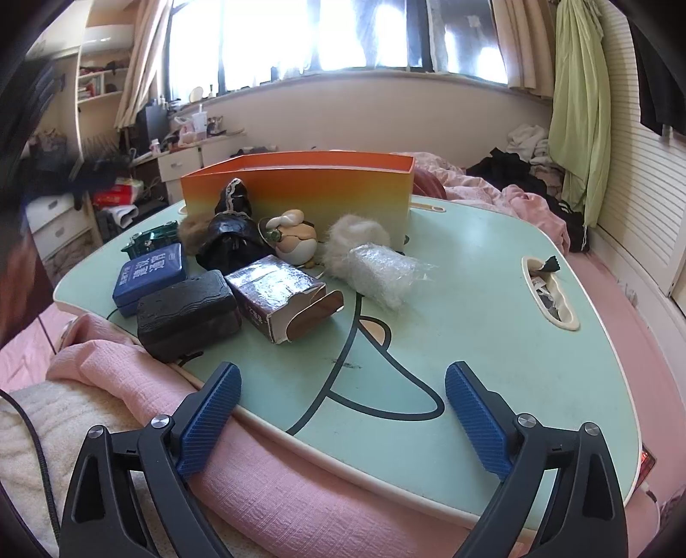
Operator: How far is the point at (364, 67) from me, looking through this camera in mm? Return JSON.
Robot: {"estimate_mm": 1101}
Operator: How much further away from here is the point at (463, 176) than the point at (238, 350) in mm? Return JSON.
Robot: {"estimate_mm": 539}
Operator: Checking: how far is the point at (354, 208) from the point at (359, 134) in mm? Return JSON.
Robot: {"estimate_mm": 1383}
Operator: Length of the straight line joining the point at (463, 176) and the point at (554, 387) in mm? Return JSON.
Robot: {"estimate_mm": 742}
